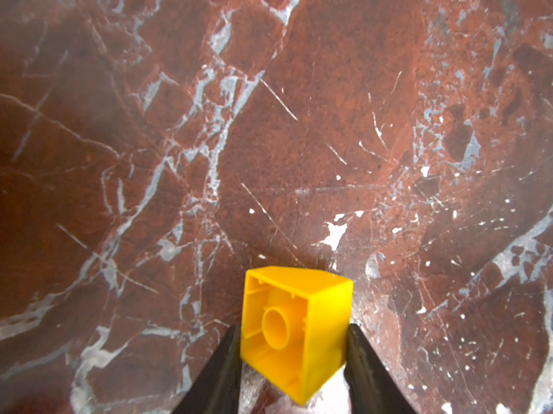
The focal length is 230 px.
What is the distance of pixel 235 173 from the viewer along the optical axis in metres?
0.099

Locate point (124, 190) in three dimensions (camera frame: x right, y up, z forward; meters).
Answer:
(-0.060, 0.006, 0.097)

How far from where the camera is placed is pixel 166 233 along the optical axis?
0.098 meters

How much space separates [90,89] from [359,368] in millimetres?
135

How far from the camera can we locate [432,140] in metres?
0.104

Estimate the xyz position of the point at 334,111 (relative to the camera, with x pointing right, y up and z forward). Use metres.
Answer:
(0.026, 0.040, 0.101)

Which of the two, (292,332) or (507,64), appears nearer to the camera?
(292,332)

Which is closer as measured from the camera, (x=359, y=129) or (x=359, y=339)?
(x=359, y=339)

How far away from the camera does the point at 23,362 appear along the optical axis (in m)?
0.095

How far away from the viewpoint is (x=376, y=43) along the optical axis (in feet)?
0.334

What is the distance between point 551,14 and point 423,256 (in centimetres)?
13.3

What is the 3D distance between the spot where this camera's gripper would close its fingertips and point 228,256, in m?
0.041

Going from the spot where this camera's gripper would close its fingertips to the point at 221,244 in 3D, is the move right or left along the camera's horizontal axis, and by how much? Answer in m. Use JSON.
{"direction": "left", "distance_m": 0.029}

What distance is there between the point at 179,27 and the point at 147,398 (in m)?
0.141

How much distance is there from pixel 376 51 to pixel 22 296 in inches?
6.75

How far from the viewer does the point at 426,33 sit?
10.3cm

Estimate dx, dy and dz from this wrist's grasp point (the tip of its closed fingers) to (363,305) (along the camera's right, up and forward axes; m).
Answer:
(0.033, 0.009, 0.009)

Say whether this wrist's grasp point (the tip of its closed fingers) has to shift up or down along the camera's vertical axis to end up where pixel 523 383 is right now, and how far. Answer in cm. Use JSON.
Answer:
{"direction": "down", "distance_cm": 3.4}

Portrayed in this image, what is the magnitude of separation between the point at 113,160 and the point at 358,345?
0.111m

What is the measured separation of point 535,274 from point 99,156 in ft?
0.680

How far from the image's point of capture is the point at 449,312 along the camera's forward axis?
0.105 m

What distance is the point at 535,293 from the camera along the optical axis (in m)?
0.108

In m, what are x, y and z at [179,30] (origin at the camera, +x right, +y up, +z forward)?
(-0.039, 0.067, 0.097)

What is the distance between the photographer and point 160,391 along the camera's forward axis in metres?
0.098

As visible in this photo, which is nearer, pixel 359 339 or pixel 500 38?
pixel 359 339
